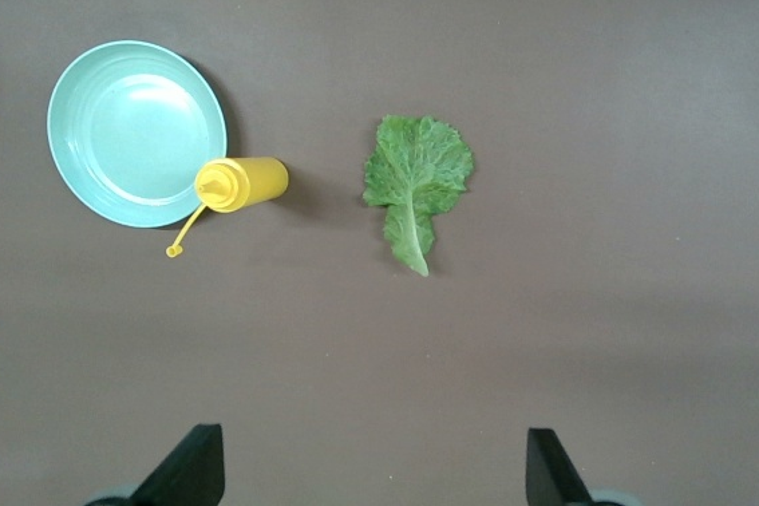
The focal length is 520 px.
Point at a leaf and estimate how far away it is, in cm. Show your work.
Position in the image: (420, 162)
Edge pixels: (385, 238), (438, 121)
Size in pixels = √((438 − 385)² + (238 − 121)²) = 128 px
Real size ≈ 14.1 cm
Distance = focal length × real size / size in pixels = 520 × 14.1 / 128 = 57.3 cm
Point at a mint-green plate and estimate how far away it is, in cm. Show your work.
Position in the image: (135, 118)
Edge pixels: (94, 209), (174, 53)
Size in pixels = √((174 − 94)² + (209 − 53)²) = 175 px
Real size ≈ 19.7 cm
Distance = focal length × real size / size in pixels = 520 × 19.7 / 175 = 58.5 cm
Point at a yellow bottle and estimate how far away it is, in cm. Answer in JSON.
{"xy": [230, 185], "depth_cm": 43.7}
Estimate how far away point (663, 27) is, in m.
0.539
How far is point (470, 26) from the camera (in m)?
0.547
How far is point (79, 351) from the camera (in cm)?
63.8
